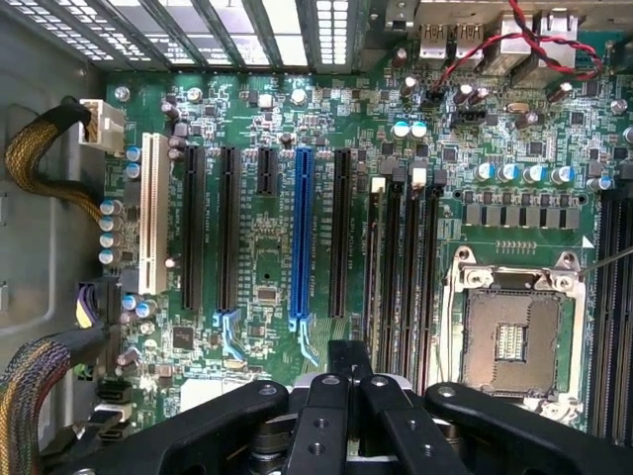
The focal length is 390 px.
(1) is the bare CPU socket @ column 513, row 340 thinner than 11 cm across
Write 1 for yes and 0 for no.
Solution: 1
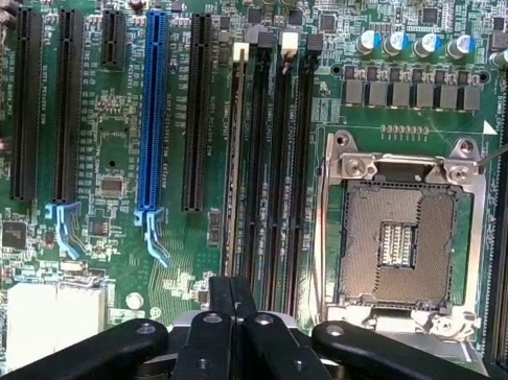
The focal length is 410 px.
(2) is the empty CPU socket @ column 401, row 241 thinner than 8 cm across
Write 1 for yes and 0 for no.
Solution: 1
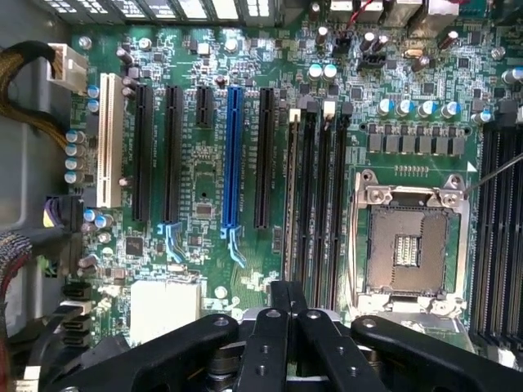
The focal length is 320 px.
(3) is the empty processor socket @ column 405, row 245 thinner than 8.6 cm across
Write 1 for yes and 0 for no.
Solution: 1
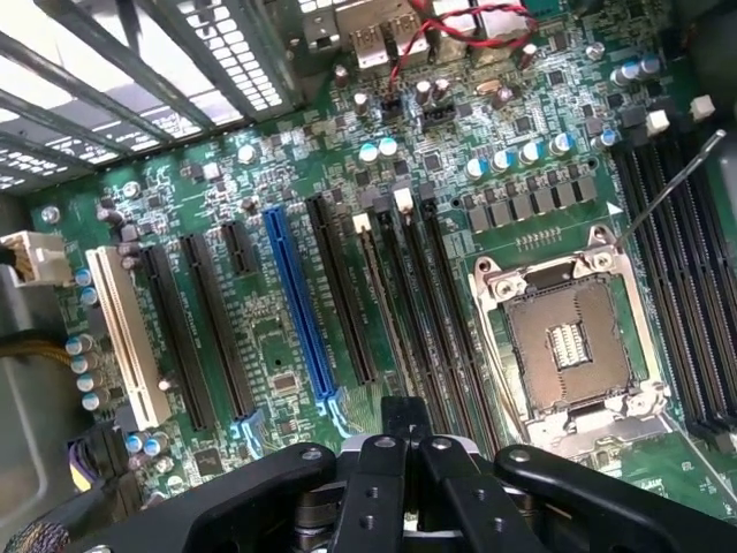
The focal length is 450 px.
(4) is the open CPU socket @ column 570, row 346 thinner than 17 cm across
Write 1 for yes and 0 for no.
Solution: 1
